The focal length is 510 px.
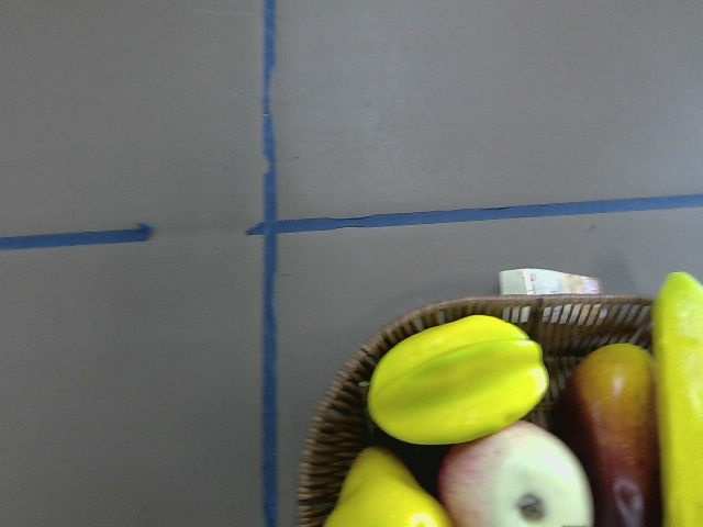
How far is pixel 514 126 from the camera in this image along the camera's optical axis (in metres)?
0.412

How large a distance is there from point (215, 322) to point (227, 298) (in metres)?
0.019

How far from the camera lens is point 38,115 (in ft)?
1.336

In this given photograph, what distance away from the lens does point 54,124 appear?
1.329ft

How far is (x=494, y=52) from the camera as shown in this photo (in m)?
0.433

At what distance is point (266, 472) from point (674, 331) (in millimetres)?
261

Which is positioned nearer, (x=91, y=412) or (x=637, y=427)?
(x=637, y=427)

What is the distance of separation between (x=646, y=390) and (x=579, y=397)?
36 millimetres

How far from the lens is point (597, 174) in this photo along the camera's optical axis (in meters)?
0.401

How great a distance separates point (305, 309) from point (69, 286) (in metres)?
0.172

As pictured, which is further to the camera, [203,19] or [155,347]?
[203,19]

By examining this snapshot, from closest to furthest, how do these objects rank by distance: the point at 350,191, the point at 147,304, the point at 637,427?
the point at 637,427
the point at 147,304
the point at 350,191

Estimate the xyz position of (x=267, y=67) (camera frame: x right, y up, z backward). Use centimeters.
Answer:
(-7.1, 16.2, -42.4)

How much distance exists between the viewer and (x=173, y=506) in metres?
0.327

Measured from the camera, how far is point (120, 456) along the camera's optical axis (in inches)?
13.18

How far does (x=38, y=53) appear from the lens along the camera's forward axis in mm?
425

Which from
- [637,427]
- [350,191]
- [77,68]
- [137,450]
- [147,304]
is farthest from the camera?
[77,68]

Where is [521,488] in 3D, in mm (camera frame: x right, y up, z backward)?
(85, -115, -257)

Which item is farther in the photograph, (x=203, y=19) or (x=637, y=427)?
(x=203, y=19)

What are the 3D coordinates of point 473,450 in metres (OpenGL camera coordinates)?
(0.065, -0.102, -0.274)

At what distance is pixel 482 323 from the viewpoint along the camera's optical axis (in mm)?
308

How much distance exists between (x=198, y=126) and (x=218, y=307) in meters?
0.150

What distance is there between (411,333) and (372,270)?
0.229ft
